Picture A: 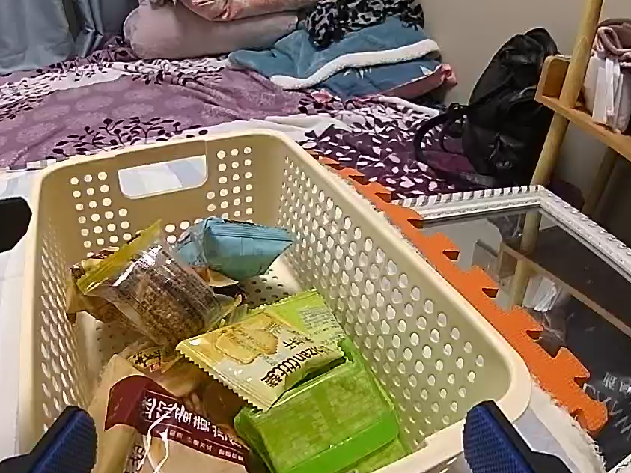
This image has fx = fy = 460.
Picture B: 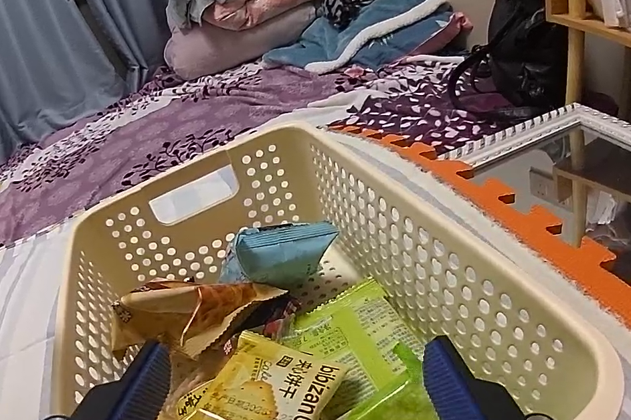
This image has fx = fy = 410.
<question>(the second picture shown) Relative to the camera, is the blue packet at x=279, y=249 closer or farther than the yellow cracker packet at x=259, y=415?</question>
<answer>farther</answer>
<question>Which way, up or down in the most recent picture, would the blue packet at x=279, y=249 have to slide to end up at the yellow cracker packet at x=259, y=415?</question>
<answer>down</answer>
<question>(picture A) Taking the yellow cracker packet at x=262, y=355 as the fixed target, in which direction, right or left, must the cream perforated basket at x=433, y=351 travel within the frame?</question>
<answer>left</answer>
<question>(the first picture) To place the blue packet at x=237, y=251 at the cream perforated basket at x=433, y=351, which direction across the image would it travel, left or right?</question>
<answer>right</answer>
